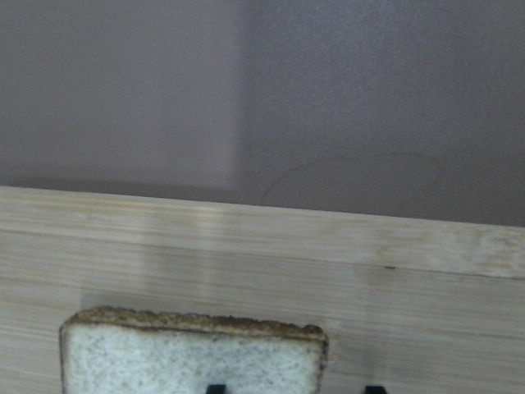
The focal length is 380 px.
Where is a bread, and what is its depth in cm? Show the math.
Position in the image: (116, 350)
Edges: (61, 350), (326, 350)
Size in the image = 326 − 61 = 265 px
Physical size ≈ 10.8 cm
Depth = focal length × physical size / size in the image = 380 × 10.8 / 265 = 15.5 cm
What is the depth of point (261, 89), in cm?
17.4
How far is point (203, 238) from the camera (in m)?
0.163
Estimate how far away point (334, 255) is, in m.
0.155
